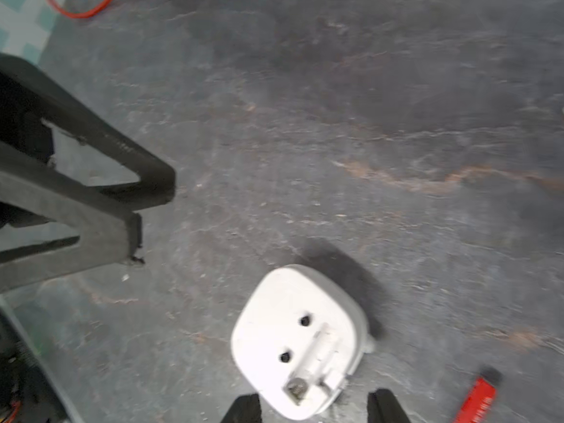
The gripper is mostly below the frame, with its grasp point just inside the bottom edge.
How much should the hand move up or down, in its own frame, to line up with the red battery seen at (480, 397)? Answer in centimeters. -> down: 9.9cm
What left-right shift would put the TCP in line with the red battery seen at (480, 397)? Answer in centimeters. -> right: 10.9cm
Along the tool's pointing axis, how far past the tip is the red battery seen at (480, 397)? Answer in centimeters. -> 8.6cm
